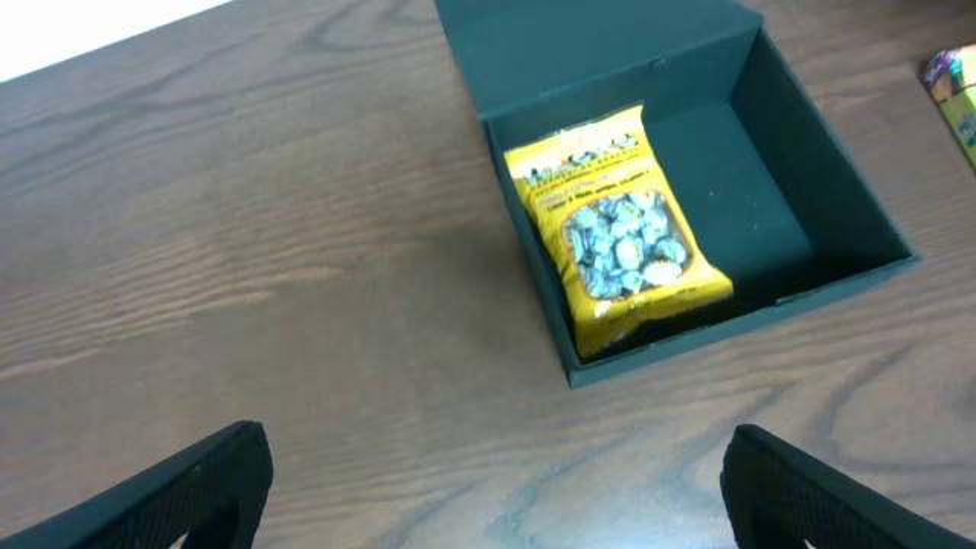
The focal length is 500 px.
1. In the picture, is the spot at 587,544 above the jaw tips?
no
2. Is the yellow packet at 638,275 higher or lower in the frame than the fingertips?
higher
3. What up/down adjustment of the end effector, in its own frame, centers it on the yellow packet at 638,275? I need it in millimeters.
down: 75 millimeters
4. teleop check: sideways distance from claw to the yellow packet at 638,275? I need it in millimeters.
right: 99 millimeters
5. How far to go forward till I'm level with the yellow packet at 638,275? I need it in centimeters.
approximately 23.1 centimeters
